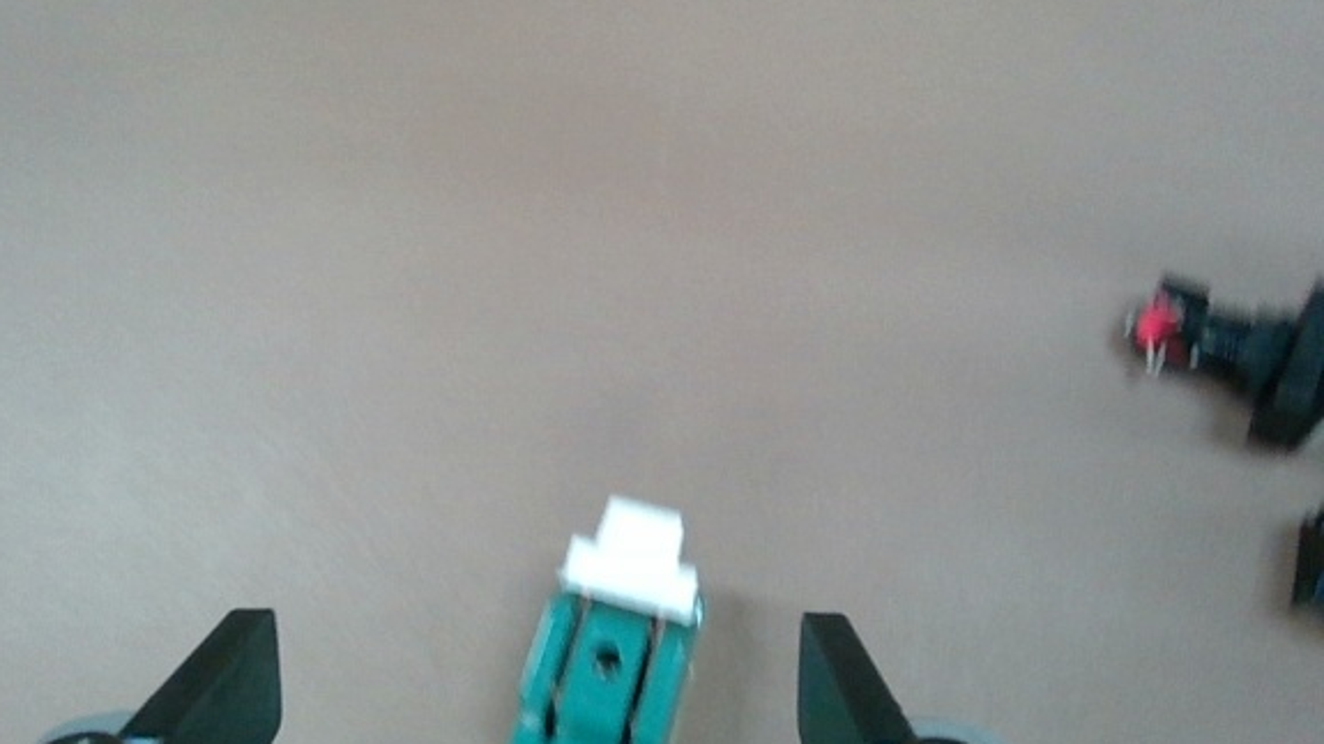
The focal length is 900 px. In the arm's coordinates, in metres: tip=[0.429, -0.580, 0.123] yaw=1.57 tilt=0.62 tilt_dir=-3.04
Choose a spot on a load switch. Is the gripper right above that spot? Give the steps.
Load switch: at (606, 719)
Spot straight below the gripper: (584, 718)
Error right in the image ≈ 0.006 m
Error up in the image ≈ 0.000 m
Image right, in the arm's axes = (cos(yaw), sin(yaw)) = (cos(1.57), sin(1.57)) = (0.001, 1.000)
Image up, in the arm's axes = (-sin(yaw), cos(yaw)) = (-1.000, 0.001)
Move = error right × image right + error up × image up = 0.006 × (0.001, 1.000) + 0.000 × (-1.000, 0.001) = (0.000, 0.006) m
New position = tip + move = (0.429, -0.580) + (0.000, 0.006) = (0.429, -0.574) m
Distance to move = √(0.000² + 0.006²) = 0.006 m
Lined up (within 0.02 m)? 0.006 < 0.02, so yes
